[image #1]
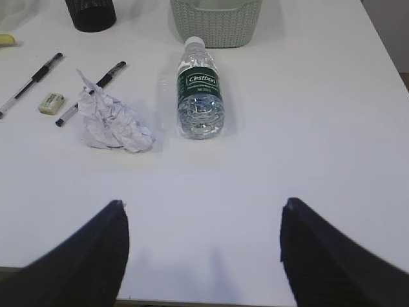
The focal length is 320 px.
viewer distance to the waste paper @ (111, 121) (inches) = 15
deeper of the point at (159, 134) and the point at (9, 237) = point at (159, 134)
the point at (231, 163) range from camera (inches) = 16
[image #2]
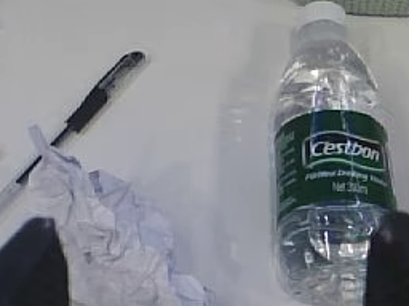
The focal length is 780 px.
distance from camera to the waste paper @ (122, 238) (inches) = 15
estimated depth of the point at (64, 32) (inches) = 21
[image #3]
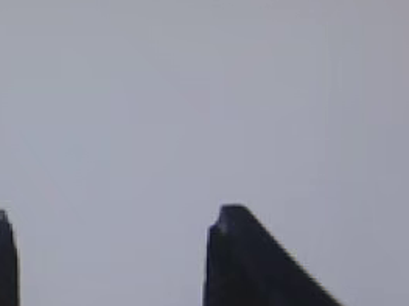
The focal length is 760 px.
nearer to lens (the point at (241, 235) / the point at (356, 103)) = point at (241, 235)
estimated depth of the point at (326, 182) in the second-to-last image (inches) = 15
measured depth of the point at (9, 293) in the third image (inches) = 4
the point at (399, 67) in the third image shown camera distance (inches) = 17
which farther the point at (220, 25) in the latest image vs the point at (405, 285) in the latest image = point at (220, 25) in the latest image
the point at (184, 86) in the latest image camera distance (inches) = 16
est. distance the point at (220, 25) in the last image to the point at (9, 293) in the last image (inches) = 13
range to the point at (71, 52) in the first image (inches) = 21
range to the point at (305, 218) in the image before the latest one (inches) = 15
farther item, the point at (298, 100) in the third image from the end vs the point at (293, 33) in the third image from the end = point at (293, 33) in the third image from the end
